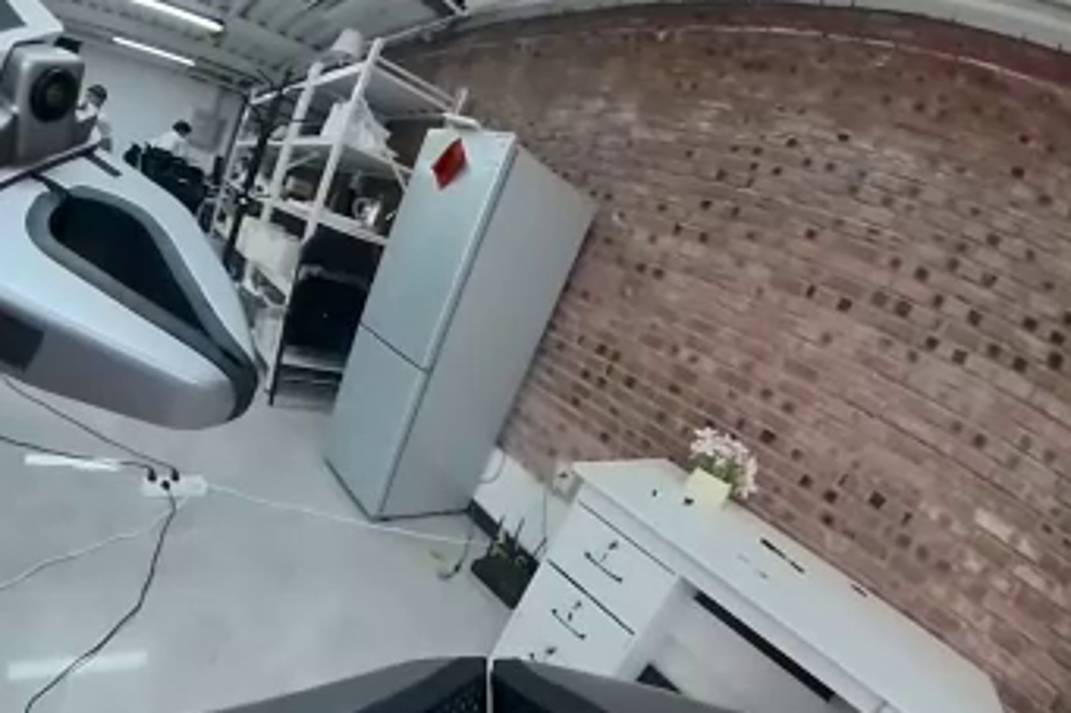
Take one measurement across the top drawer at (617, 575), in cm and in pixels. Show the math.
Physical size ≈ 31.7 cm
Endpoints: (561, 533), (661, 608)
Size in the image = sqrt((661 - 561)^2 + (608 - 533)^2) = 125 px
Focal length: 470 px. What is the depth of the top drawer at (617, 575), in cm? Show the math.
Depth = focal length * physical size / size in the image = 470 * 31.7 / 125 = 119.2 cm
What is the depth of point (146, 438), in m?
1.761
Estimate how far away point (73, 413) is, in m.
1.665
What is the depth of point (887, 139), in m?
1.128
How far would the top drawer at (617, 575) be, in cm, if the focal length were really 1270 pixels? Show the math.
Depth = focal length * physical size / size in the image = 1270 * 31.7 / 125 = 322.1 cm
